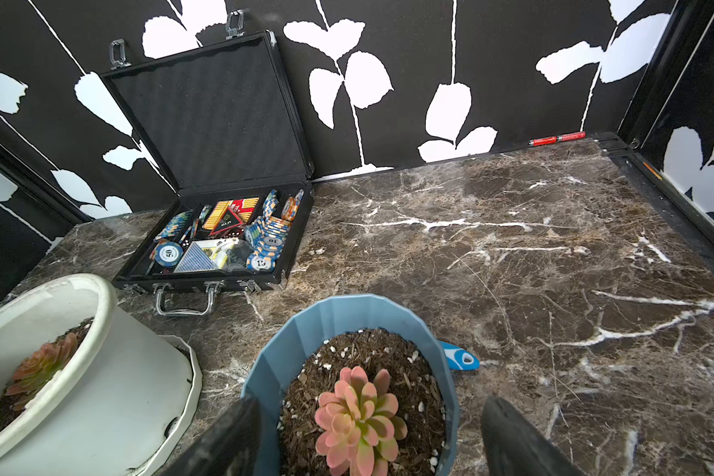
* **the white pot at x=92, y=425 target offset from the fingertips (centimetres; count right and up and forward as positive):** -22.8, -13.2, 7.7
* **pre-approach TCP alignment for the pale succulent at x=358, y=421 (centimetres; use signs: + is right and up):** -0.6, -8.2
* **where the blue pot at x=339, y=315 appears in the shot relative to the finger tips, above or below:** above
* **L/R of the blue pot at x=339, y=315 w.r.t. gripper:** left
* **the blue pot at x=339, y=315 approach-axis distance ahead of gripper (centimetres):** 11.5
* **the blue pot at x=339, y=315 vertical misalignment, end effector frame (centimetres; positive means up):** -5.4
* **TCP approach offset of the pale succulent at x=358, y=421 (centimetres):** 5.0
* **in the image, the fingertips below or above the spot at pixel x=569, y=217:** below
